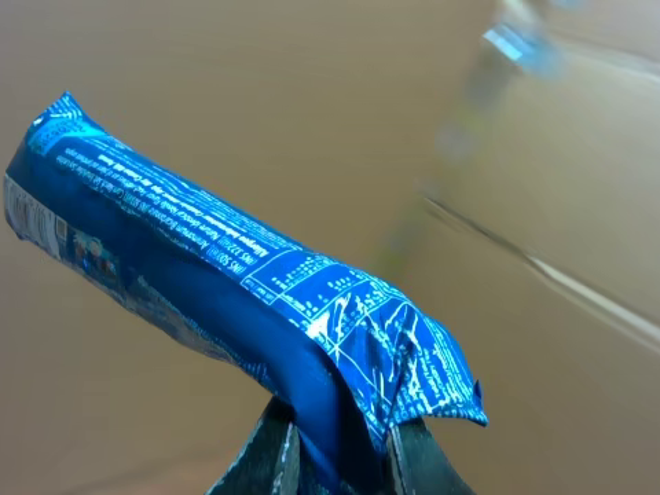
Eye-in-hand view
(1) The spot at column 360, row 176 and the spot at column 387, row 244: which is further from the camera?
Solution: the spot at column 387, row 244
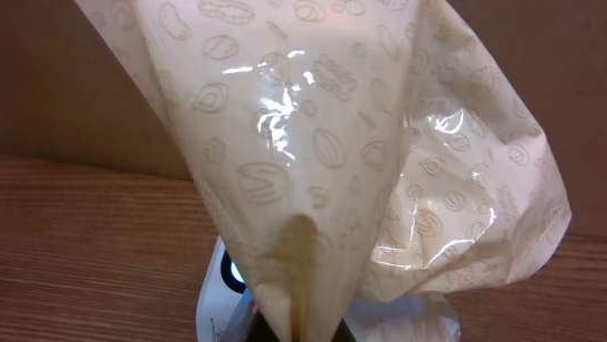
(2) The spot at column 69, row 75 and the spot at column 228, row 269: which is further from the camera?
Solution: the spot at column 69, row 75
